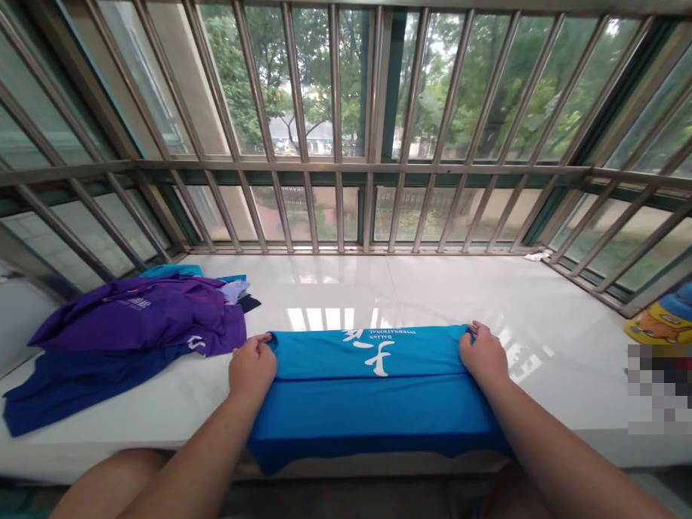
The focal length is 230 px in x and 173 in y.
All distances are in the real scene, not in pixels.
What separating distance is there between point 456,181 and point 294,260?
2.362 feet

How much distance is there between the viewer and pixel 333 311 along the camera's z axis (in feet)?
4.206

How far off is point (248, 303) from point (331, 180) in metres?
0.577

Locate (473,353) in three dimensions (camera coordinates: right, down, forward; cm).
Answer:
(26.3, 25.3, 47.7)

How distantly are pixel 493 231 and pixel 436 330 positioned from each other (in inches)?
23.84

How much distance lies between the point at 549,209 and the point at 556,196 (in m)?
0.067

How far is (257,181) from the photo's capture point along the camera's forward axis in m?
0.804

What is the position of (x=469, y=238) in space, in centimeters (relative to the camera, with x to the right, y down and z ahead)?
(49.6, -11.5, 90.7)

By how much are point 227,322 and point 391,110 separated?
2.868 feet

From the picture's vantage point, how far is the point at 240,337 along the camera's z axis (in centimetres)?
60.6

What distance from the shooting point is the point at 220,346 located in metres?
0.575

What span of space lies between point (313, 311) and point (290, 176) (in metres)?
0.882

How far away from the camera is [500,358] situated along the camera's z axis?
1.500ft

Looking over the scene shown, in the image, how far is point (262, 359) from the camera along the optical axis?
0.476m

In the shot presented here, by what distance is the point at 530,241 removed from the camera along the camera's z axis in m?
0.954

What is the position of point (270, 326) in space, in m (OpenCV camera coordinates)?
(-0.415, 0.489, 1.366)

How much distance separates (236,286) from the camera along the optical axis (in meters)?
0.738

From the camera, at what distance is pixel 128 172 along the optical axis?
72.4 cm
